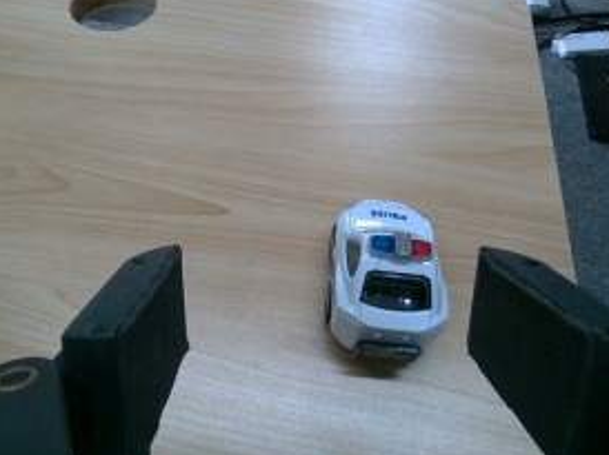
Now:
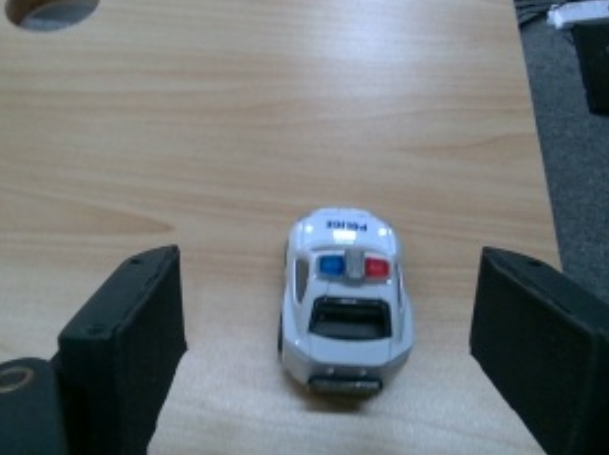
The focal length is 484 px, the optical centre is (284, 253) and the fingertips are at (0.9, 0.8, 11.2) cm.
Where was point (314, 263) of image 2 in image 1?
[366, 241]
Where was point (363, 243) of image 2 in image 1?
[404, 229]
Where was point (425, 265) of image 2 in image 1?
[452, 255]
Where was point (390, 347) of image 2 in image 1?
[429, 317]
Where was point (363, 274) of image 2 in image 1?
[410, 252]
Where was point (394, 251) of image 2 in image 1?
[431, 238]
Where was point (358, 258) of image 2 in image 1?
[406, 239]
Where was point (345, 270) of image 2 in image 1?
[394, 249]
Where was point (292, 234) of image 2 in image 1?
[340, 219]
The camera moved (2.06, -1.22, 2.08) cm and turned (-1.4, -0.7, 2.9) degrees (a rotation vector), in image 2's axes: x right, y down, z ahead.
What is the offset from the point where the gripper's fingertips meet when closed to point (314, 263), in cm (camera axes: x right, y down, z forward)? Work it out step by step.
Match in image 1: (366, 241)
Lens distortion: small
Without the rotation = (366, 241) rotated by (1.4, 0.7, -2.9) degrees = (371, 225)
Shift in x = 371 − 314 = 57 px
Pixels from centre = 371 − 284 = 87 px
Depth = (focal length × move right − pixels from centre × move ahead) / shift = (484 × 2.06 − 87 × 2.08) / 57 = (997.04 − 180.96) / 57 = 816.08 / 57 = 14.3 cm
Right of the camera = (x − centre x) × depth / focal length = (314 − 284) × 14.3 / 484 = 0.9 cm
Down from the camera = (y − centre y) × depth / focal length = (263 − 253) × 14.3 / 484 = 0.3 cm
Offset = (right, down, depth) − fingertips = (0.9, 0.3, 14.3) − (0.9, 0.8, 11.2) = (0.0, -0.5, 3.1) cm
Would closing now pinch that exact spot? no
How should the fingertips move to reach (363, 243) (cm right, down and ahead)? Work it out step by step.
Match in image 1: (404, 229)
Lens distortion: small
Without the rotation = (404, 229) rotated by (1.4, 0.7, -2.9) degrees = (409, 211)
Shift in x = 409 − 363 = 46 px
Pixels from centre = 409 − 284 = 125 px
Depth = (focal length × move right − pixels from centre × move ahead) / shift = (484 × 2.06 − 125 × 2.08) / 46 = (997.04 − 260) / 46 = 737.04 / 46 = 16.0 cm
Right of the camera = (x − centre x) × depth / focal length = (363 − 284) × 16.0 / 484 = 2.6 cm
Down from the camera = (y − centre y) × depth / focal length = (243 − 253) × 16.0 / 484 = -0.3 cm
Offset = (right, down, depth) − fingertips = (2.6, -0.3, 16.0) − (0.9, 0.8, 11.2) = (1.7, -1.1, 4.8) cm
Would closing now pinch that exact spot? no
